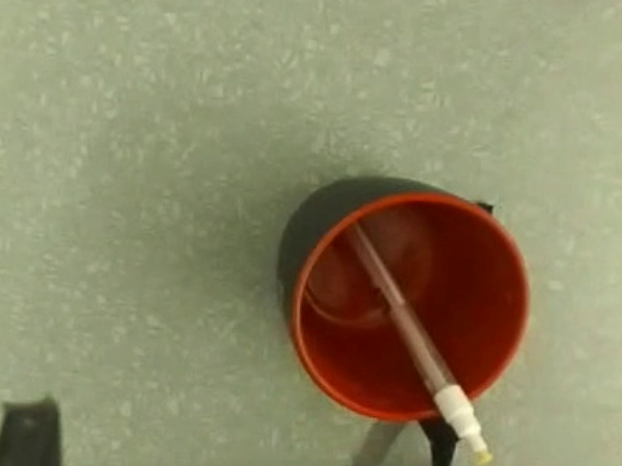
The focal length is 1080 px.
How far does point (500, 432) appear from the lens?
0.520 meters

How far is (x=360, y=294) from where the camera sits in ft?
1.582

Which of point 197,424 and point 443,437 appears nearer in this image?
point 443,437

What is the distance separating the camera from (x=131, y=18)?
1.471 ft

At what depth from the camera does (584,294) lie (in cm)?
51.2

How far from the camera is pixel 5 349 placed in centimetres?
46.8

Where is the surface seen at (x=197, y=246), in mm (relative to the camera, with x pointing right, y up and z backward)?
(-50, -6, -474)

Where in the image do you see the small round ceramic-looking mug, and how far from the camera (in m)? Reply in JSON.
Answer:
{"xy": [488, 294], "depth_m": 0.435}

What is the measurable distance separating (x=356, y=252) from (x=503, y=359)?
7.4cm

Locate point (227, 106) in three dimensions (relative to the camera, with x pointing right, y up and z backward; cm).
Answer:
(-3.6, 5.4, -46.4)

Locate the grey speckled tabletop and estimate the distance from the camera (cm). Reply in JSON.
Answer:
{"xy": [25, 221], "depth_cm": 45.8}

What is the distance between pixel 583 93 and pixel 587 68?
0.010m

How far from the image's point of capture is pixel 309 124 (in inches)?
18.57

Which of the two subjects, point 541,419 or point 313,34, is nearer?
point 313,34

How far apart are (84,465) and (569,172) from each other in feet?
0.829

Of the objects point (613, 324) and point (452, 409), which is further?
point (613, 324)

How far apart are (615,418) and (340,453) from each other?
0.423 feet

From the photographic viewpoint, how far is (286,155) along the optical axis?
0.473 meters

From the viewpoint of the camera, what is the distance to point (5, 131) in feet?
1.469
